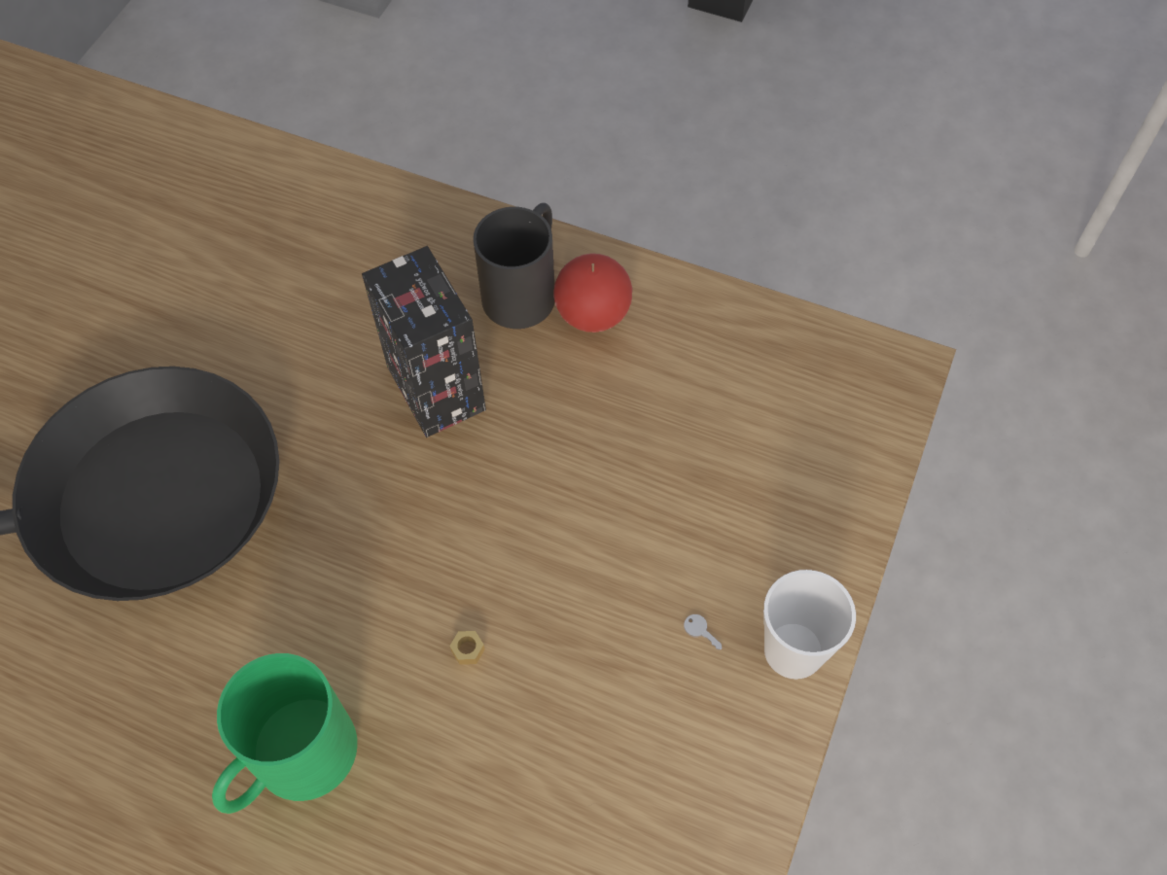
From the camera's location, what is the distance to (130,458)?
116.9cm

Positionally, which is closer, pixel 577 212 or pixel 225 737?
pixel 225 737

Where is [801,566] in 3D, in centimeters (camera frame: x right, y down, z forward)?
(19.8, 11.7, 111.3)

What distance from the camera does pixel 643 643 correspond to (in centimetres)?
107.9

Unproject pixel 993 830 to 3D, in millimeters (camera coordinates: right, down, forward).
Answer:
(592, 568, 1770)

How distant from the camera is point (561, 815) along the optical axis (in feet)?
3.304

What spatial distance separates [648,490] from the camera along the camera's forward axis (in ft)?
3.781

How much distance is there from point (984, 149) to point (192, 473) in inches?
70.93

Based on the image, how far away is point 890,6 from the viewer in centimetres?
260.1

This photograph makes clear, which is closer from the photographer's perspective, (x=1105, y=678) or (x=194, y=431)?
(x=194, y=431)

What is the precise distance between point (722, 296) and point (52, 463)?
2.204ft

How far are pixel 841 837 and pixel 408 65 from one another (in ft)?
5.612

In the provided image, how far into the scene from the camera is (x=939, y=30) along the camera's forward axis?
8.414 feet

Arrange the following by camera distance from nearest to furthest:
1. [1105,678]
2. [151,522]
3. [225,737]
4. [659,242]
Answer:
[225,737]
[151,522]
[1105,678]
[659,242]

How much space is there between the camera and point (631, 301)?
1219mm

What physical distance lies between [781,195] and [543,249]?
4.038 feet

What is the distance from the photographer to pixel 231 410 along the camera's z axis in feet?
3.852
